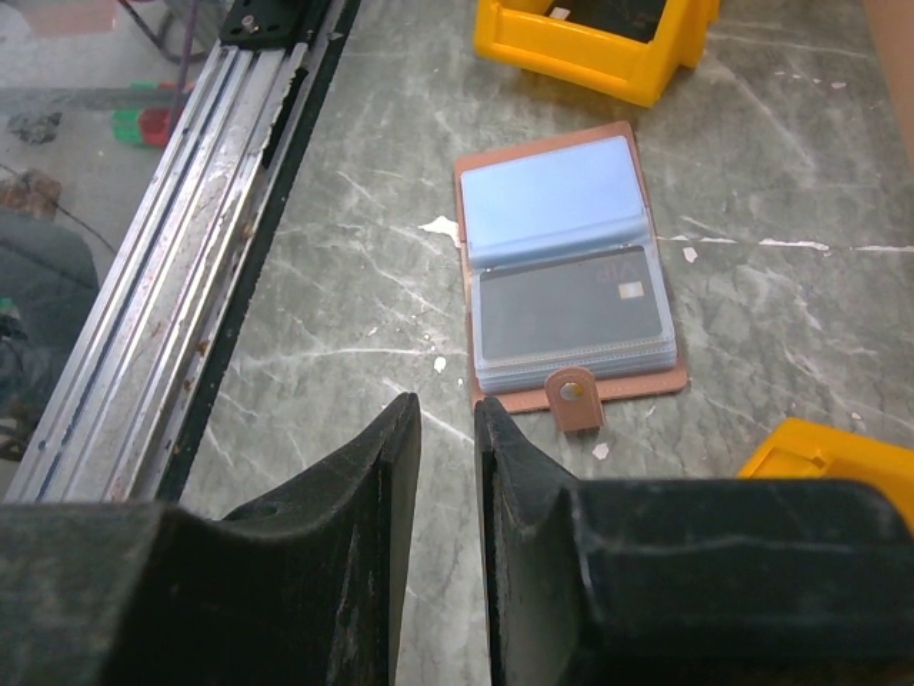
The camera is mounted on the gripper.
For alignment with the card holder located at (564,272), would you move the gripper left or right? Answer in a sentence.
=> The card holder located at (564,272) lies to the gripper's right.
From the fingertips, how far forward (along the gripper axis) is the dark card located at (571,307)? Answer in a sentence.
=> Measured along the approach axis, the fingertips are short of the dark card located at (571,307) by 10.6 centimeters.
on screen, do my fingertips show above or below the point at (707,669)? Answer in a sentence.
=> The fingertips appear above the point at (707,669) in the picture.
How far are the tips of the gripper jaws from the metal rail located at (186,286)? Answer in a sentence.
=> The distance separating the metal rail located at (186,286) from the fingertips is 29.0 centimeters.
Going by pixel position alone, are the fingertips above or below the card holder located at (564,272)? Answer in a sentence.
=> In the picture, the fingertips are below the card holder located at (564,272).
